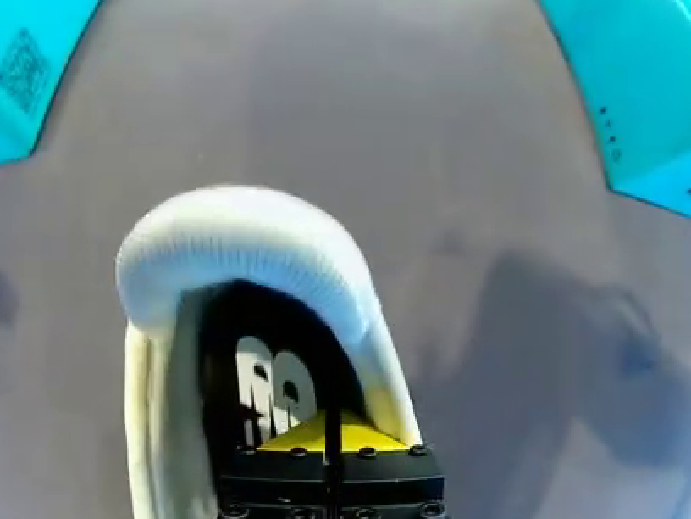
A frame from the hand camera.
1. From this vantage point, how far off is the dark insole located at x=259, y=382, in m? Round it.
Somewhere near 0.12 m.
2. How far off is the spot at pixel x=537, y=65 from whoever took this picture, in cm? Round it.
24 cm or so.
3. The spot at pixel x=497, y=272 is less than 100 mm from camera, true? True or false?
false
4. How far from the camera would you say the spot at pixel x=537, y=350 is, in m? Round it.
I'd say 0.19 m.
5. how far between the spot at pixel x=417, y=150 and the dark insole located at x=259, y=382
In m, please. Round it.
They're about 0.15 m apart.
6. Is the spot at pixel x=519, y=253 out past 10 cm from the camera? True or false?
true
